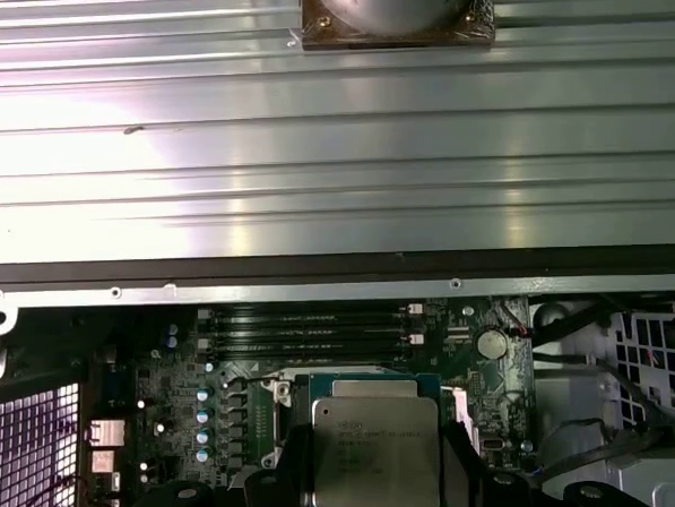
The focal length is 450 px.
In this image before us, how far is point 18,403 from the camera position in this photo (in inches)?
9.45

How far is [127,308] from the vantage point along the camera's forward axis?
33.0cm

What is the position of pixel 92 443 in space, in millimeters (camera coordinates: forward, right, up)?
(294, -162, -125)

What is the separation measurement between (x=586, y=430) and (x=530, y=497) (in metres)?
0.265

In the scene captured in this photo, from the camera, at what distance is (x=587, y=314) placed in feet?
1.068

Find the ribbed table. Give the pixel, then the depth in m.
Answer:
(343, 168), 0.363 m

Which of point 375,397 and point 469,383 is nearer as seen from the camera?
point 375,397

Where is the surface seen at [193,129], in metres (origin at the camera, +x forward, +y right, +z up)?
(0.372, -0.119, 0.103)

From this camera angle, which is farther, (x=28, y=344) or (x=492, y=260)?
(x=28, y=344)

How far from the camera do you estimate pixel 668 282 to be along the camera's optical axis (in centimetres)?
17.5

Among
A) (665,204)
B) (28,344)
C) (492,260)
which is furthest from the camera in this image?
(665,204)

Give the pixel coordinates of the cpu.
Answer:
(377, 456)

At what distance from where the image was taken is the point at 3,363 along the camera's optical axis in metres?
0.197

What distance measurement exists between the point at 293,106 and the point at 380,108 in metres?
0.072

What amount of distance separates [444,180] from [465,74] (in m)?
0.091

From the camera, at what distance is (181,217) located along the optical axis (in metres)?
0.365

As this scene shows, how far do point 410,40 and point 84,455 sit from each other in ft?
1.268

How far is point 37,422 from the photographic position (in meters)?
0.255

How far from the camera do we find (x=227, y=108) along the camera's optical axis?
37.3 cm
